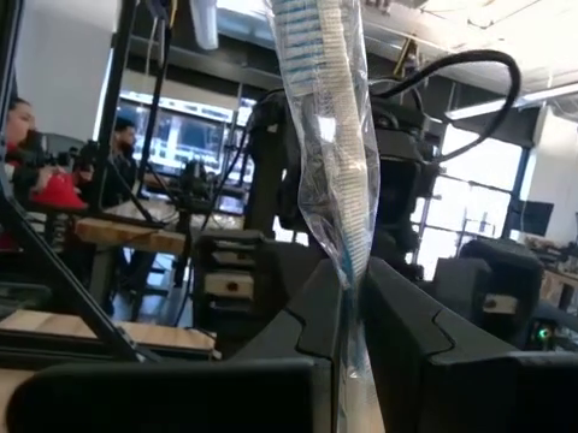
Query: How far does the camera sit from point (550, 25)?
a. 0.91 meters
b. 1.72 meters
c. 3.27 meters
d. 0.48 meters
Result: c.
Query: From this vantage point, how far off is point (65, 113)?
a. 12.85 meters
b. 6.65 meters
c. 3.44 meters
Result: c.
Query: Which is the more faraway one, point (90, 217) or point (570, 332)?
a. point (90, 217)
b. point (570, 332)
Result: b.
